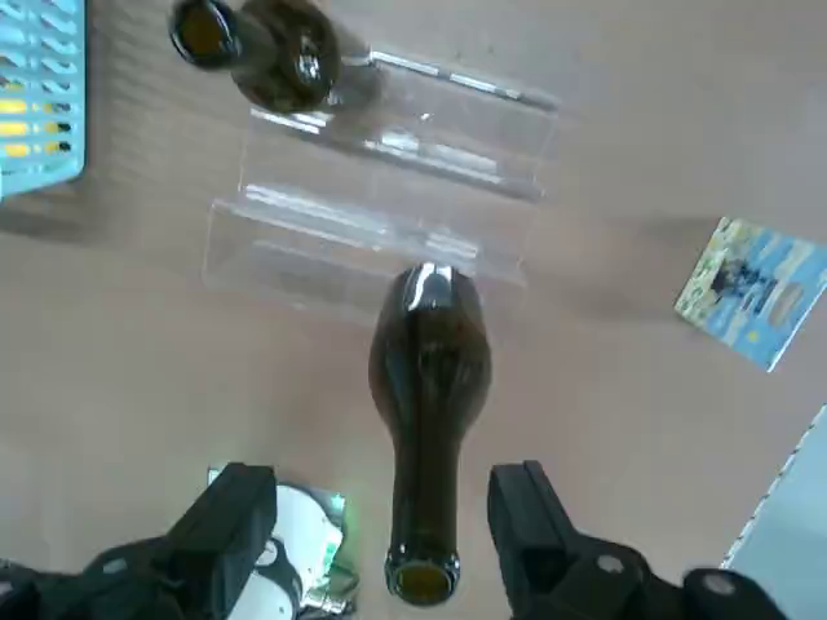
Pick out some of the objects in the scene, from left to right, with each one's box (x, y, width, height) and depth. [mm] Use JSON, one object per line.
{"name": "light blue plastic basket", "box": [0, 0, 85, 200], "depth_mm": 461}
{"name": "dark glass bottle", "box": [169, 0, 203, 114], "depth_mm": 282}
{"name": "dark glass bottle", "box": [370, 264, 121, 343], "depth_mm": 307}
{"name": "blue picture card", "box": [676, 218, 151, 154], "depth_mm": 504}

